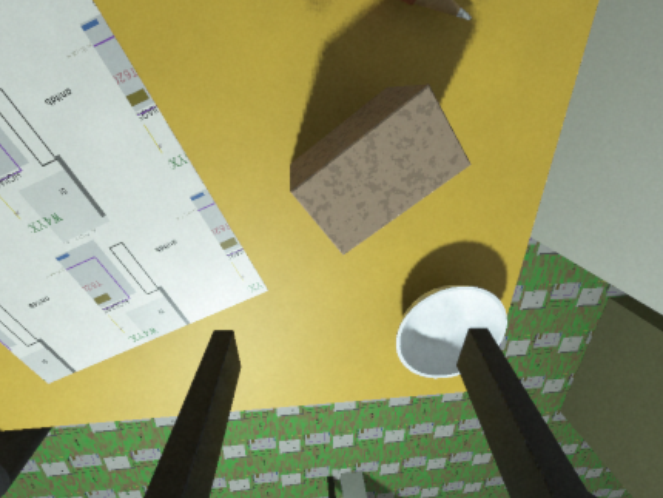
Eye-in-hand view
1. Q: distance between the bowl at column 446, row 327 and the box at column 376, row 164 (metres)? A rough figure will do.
0.20
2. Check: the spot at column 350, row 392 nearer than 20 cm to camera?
no
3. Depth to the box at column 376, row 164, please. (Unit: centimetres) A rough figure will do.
16
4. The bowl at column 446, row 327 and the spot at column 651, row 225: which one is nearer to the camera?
bowl at column 446, row 327
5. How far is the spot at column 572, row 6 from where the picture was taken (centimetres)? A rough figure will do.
21
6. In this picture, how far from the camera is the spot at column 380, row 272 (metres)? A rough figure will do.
0.28
